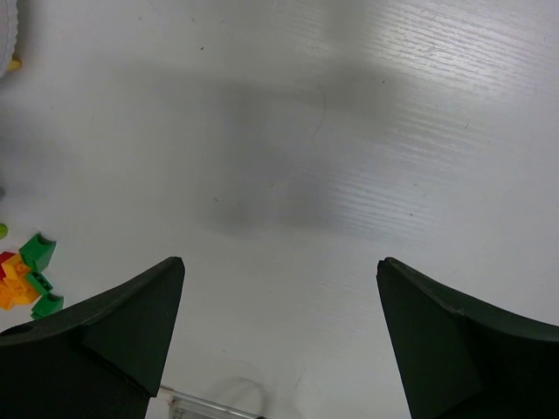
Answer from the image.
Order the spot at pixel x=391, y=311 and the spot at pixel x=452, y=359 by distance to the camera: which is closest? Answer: The spot at pixel x=452, y=359
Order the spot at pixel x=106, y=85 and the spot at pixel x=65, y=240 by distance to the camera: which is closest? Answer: The spot at pixel x=106, y=85
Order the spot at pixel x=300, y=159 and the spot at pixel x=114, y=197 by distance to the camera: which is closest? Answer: The spot at pixel x=300, y=159
